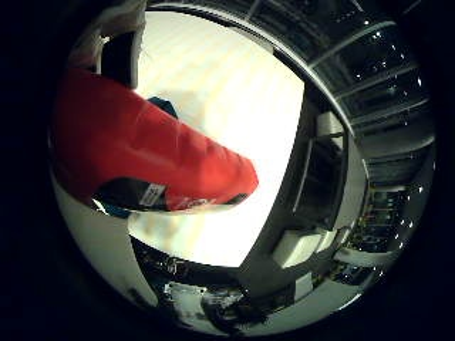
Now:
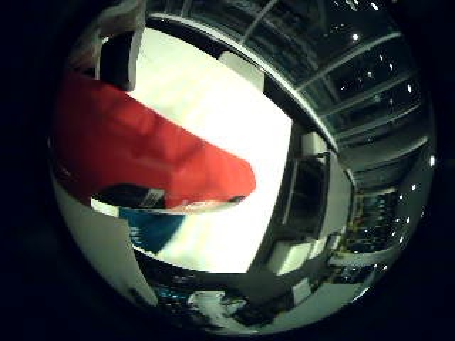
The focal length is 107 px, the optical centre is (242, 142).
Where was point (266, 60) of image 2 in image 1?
[277, 37]
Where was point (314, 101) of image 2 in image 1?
[328, 80]
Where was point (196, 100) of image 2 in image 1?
[188, 53]
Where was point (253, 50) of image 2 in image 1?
[263, 27]
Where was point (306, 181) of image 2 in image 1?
[320, 165]
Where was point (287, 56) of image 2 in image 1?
[298, 34]
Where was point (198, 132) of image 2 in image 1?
[184, 81]
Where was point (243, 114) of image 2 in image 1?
[243, 67]
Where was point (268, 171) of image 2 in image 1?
[274, 133]
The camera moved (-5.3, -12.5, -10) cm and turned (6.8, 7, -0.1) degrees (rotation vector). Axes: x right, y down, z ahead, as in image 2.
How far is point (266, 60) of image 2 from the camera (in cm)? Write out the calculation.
Same point in image 1: (277, 37)
Lens distortion: too large to triangulate
Depth ≈ 161.4 cm
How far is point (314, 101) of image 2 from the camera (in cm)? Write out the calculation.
Same point in image 1: (328, 80)
Lens distortion: too large to triangulate
Depth ≈ 207.7 cm
